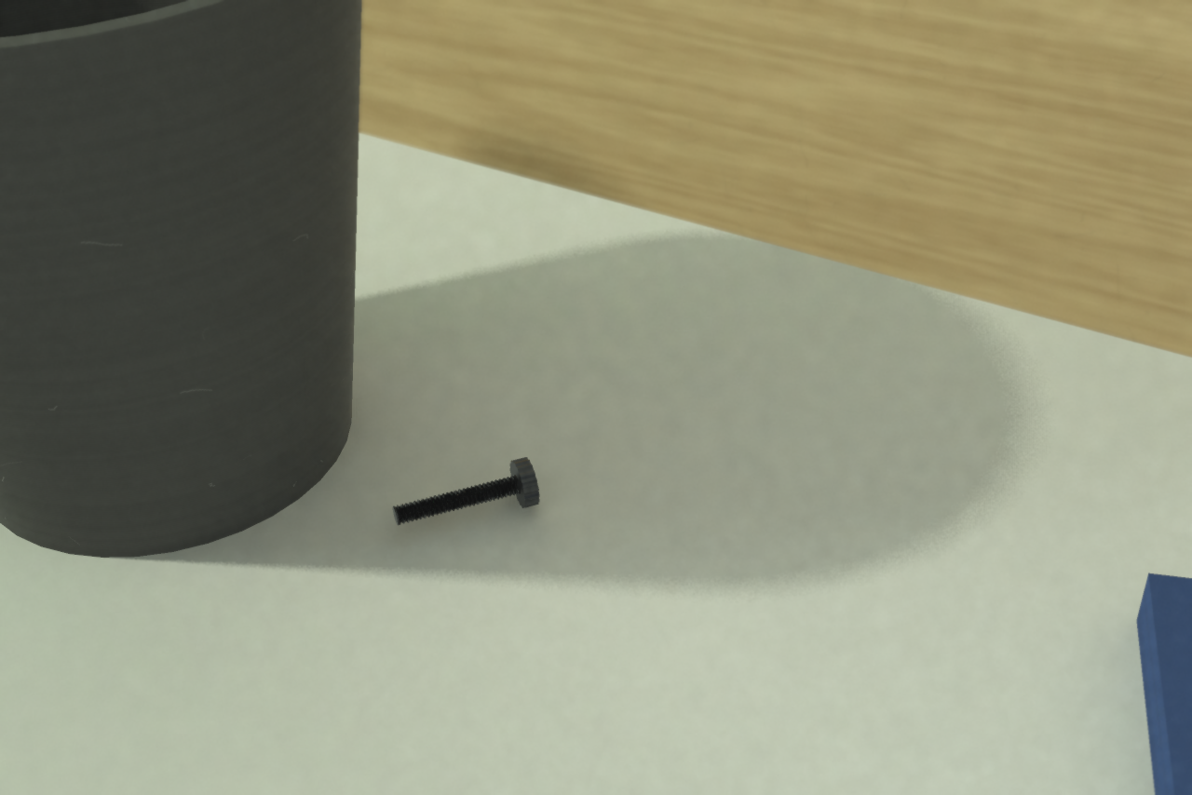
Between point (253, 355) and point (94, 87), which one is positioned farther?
point (253, 355)

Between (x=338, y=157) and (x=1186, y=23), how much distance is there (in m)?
0.352

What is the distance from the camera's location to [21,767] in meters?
0.176

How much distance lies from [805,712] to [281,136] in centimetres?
9.5

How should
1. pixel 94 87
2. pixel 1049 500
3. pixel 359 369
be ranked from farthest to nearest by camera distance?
1. pixel 359 369
2. pixel 1049 500
3. pixel 94 87

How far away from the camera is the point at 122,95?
159 millimetres

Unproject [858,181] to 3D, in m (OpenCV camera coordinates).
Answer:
(0.099, -0.081, 0.549)

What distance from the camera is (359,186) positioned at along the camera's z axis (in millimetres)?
298

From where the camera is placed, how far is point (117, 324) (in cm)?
17.8

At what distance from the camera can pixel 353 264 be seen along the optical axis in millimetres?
212

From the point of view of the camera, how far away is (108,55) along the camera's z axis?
0.155 meters

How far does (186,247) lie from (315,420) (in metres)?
0.043

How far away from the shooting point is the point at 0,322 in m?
0.176

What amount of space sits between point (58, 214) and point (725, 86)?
0.421 metres

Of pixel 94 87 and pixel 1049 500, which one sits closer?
pixel 94 87

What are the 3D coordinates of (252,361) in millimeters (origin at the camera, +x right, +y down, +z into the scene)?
(-45, -5, 193)

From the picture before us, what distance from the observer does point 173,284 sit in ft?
0.583

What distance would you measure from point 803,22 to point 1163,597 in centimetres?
38.1

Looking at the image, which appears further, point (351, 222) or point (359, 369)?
point (359, 369)

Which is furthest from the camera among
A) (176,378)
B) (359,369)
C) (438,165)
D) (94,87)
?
(438,165)

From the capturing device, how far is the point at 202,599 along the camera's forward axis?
0.199 m

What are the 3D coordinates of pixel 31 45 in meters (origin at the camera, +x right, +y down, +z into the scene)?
(-0.059, -0.037, 0.151)
